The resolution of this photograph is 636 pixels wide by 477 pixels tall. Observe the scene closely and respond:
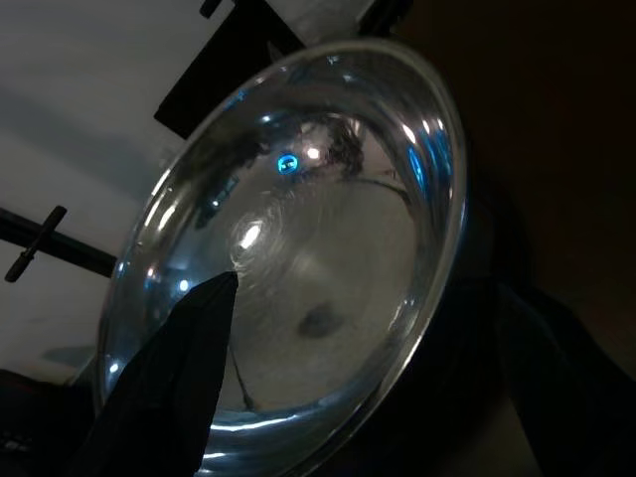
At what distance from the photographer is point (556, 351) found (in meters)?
0.079

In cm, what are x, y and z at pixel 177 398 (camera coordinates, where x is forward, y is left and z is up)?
(7.0, 2.4, -2.9)

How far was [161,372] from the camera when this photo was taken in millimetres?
72

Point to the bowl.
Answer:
(318, 248)

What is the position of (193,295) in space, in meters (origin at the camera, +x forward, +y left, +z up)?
(0.095, 0.029, -0.014)

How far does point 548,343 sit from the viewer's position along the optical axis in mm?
79

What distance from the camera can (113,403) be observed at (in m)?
0.067

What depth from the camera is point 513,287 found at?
8.9 cm

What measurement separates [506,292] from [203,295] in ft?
0.226

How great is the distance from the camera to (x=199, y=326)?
0.083m

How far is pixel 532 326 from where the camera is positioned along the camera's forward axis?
8.2cm

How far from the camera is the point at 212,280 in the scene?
0.104 m
